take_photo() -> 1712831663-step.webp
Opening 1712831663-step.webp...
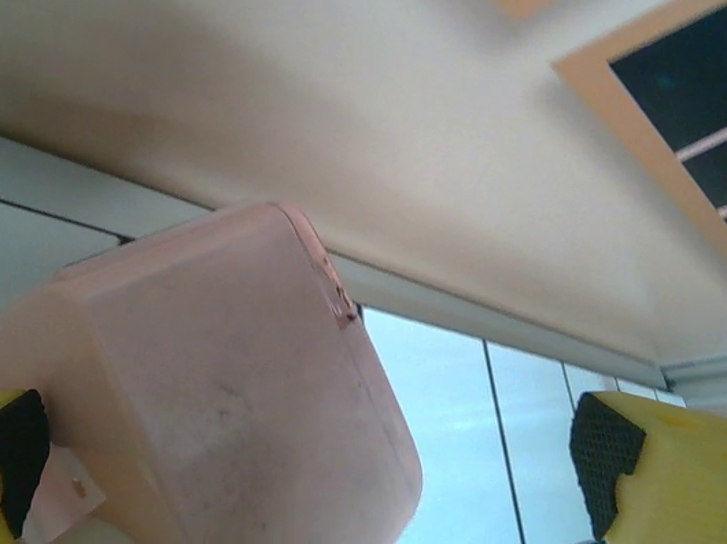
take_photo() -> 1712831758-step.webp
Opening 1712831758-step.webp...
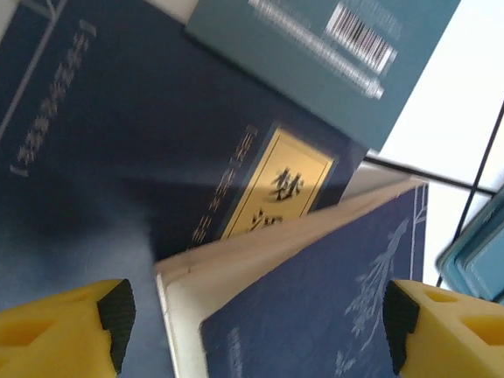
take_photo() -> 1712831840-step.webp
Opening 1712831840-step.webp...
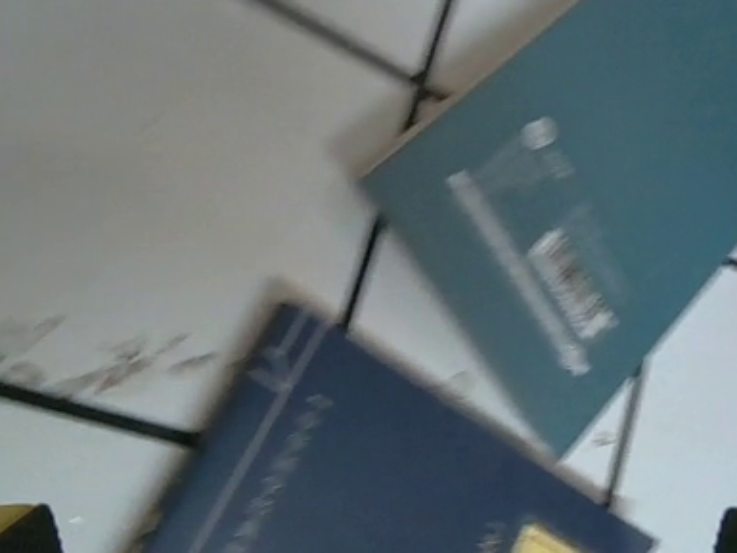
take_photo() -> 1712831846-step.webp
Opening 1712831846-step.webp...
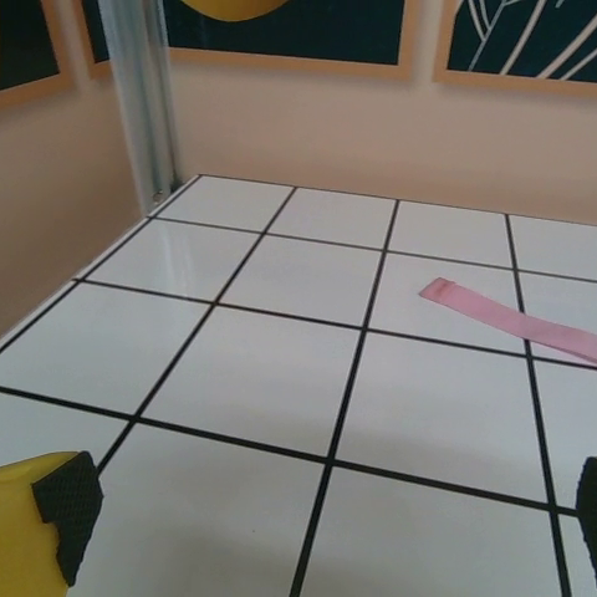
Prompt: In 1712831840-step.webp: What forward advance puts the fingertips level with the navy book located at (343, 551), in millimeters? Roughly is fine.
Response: 58mm

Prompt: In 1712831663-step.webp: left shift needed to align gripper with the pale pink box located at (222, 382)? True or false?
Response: true

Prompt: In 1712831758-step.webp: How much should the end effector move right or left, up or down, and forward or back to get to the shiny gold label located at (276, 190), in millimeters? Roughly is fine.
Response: 8mm right / 5mm up / 48mm forward

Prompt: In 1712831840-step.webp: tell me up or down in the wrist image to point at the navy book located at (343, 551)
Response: down

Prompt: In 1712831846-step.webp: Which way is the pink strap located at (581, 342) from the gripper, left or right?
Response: right

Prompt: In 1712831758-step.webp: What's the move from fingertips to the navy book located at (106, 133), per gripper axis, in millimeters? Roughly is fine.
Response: 48mm left / 34mm up / 34mm forward

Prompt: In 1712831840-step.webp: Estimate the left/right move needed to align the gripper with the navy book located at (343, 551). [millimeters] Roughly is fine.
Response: 9mm left

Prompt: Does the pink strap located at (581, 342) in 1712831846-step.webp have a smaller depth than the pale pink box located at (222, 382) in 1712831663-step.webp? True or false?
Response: false

